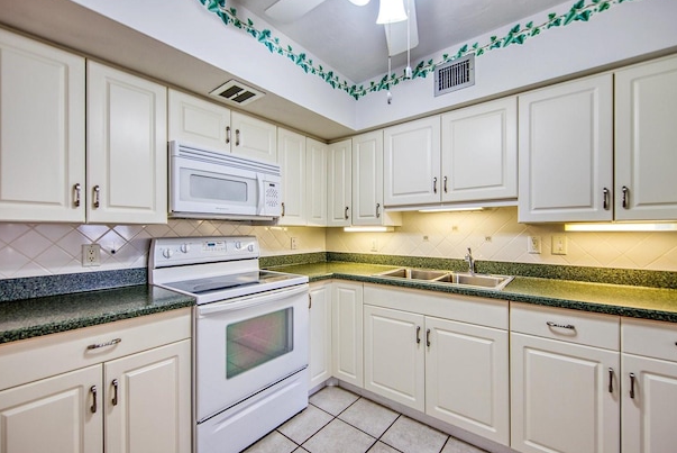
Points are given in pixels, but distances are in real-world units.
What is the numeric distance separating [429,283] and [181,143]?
5.53 ft

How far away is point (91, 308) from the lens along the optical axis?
52.9 inches

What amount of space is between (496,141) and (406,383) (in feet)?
5.47

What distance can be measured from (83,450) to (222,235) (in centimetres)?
136

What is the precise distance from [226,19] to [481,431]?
2653mm

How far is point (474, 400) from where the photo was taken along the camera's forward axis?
174 cm

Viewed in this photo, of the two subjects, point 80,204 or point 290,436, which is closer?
point 80,204

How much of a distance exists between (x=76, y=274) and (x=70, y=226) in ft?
0.87

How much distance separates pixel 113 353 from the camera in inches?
50.6

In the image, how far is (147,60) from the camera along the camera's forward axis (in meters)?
1.52

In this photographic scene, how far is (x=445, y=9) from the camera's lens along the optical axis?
69.3 inches

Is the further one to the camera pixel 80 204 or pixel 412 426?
pixel 412 426

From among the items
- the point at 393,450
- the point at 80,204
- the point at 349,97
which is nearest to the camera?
the point at 80,204

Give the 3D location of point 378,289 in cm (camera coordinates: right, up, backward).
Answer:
(28, -43, -212)

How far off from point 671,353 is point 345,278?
1.68 m

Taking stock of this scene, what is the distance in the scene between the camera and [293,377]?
6.63 ft

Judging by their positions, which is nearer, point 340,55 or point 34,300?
point 34,300

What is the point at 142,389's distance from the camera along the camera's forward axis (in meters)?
1.36

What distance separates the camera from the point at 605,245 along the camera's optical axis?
1.83 m

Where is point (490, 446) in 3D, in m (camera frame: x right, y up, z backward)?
(0.85, -1.23, -1.72)

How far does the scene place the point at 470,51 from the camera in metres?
2.00

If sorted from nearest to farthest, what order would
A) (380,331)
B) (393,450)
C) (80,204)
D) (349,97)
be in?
(80,204), (393,450), (380,331), (349,97)

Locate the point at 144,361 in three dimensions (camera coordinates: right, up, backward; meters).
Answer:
(-0.87, -0.60, -1.37)
